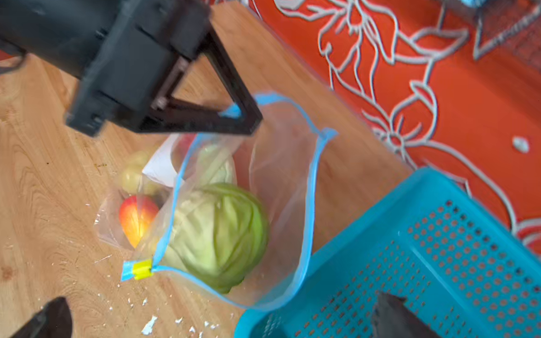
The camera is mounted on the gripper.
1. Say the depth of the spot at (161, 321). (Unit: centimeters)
Approx. 36.0 centimeters.
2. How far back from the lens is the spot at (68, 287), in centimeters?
Approx. 34.4 centimeters.
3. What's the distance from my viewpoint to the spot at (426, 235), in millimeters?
Approx. 491 millimeters.
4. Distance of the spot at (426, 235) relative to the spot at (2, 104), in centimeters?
Approx. 66.6 centimeters.
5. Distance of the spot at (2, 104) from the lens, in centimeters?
Approx. 42.1 centimeters.
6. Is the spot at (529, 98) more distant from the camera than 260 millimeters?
Yes.
